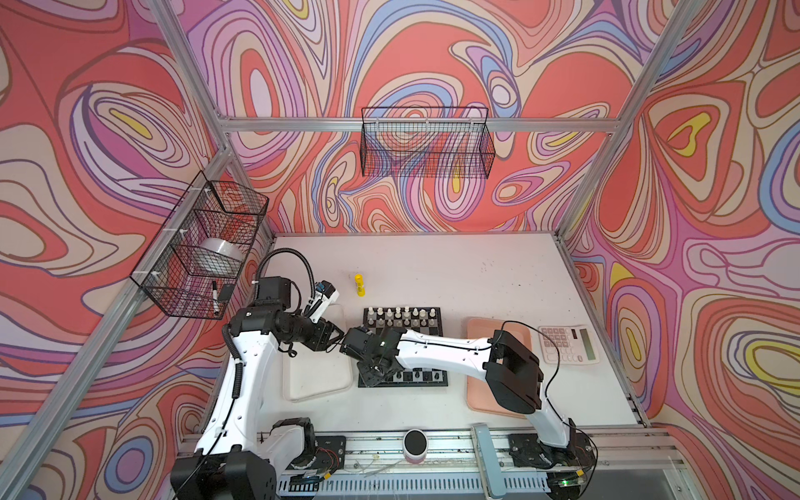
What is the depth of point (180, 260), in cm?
71.7
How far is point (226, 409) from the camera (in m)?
0.420
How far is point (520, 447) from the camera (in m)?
0.754
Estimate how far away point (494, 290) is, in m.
1.075
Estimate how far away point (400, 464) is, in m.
0.740
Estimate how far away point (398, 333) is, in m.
0.616
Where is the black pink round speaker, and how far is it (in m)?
(415, 442), 0.718 m
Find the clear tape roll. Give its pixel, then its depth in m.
(229, 248), 0.746 m
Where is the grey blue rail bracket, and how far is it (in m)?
(487, 462), 0.690 m
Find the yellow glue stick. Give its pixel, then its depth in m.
(358, 278), 0.985 m
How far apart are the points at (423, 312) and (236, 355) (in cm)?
59.6
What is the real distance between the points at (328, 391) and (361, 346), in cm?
26.6
